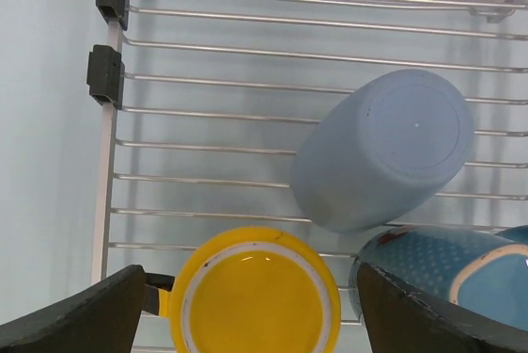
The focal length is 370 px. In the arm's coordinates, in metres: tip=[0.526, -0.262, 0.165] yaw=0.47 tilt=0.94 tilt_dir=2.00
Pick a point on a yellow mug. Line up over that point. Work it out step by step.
Yellow mug: pixel (253, 310)
Spot straight below the gripper: (248, 269)
Offset right in the picture ≈ 0.002 m
Offset up in the picture ≈ -0.019 m
Picture right, in the arm's axes = (cos(yaw), sin(yaw)) = (cos(0.47), sin(0.47)) = (0.892, 0.453)
Picture up, in the arm's axes = (-sin(yaw), cos(yaw)) = (-0.453, 0.892)
Move = offset right × picture right + offset up × picture up = 0.002 × (0.892, 0.453) + (-0.019) × (-0.453, 0.892) = (0.010, -0.016) m
New position = tip + move = (0.526, -0.262) + (0.010, -0.016) = (0.536, -0.278) m
Distance to move = √(0.010² + (-0.016)²) = 0.019 m
Lined up before moving (within 0.02 m)? 0.019 < 0.02, so yes
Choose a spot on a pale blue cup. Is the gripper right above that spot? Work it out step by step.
Pale blue cup: pixel (396, 138)
Spot straight below the gripper: (248, 269)
Offset right in the picture ≈ 0.062 m
Offset up in the picture ≈ 0.056 m
Picture right, in the arm's axes = (cos(yaw), sin(yaw)) = (cos(0.47), sin(0.47)) = (0.892, 0.453)
Picture up, in the arm's axes = (-sin(yaw), cos(yaw)) = (-0.453, 0.892)
Move = offset right × picture right + offset up × picture up = 0.062 × (0.892, 0.453) + 0.056 × (-0.453, 0.892) = (0.030, 0.078) m
New position = tip + move = (0.526, -0.262) + (0.030, 0.078) = (0.556, -0.184) m
Distance to move = √(0.030² + 0.078²) = 0.084 m
Lined up (within 0.02 m)? 0.084 ≥ 0.02, so no
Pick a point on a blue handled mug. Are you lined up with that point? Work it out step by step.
Blue handled mug: pixel (497, 275)
Spot straight below the gripper: (248, 269)
Offset right in the picture ≈ 0.106 m
Offset up in the picture ≈ -0.003 m
Picture right, in the arm's axes = (cos(yaw), sin(yaw)) = (cos(0.47), sin(0.47)) = (0.892, 0.453)
Picture up, in the arm's axes = (-sin(yaw), cos(yaw)) = (-0.453, 0.892)
Move = offset right × picture right + offset up × picture up = 0.106 × (0.892, 0.453) + (-0.003) × (-0.453, 0.892) = (0.096, 0.045) m
New position = tip + move = (0.526, -0.262) + (0.096, 0.045) = (0.622, -0.217) m
Distance to move = √(0.096² + 0.045²) = 0.106 m
Lined up (within 0.02 m)? 0.106 ≥ 0.02, so no
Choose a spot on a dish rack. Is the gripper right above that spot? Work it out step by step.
Dish rack: pixel (231, 82)
Spot straight below the gripper: (248, 269)
Offset right in the picture ≈ -0.010 m
Offset up in the picture ≈ 0.146 m
Picture right, in the arm's axes = (cos(yaw), sin(yaw)) = (cos(0.47), sin(0.47)) = (0.892, 0.453)
Picture up, in the arm's axes = (-sin(yaw), cos(yaw)) = (-0.453, 0.892)
Move = offset right × picture right + offset up × picture up = -0.010 × (0.892, 0.453) + 0.146 × (-0.453, 0.892) = (-0.075, 0.126) m
New position = tip + move = (0.526, -0.262) + (-0.075, 0.126) = (0.451, -0.136) m
Distance to move = √((-0.075)² + 0.126²) = 0.147 m
Lined up (within 0.02 m)? 0.147 ≥ 0.02, so no
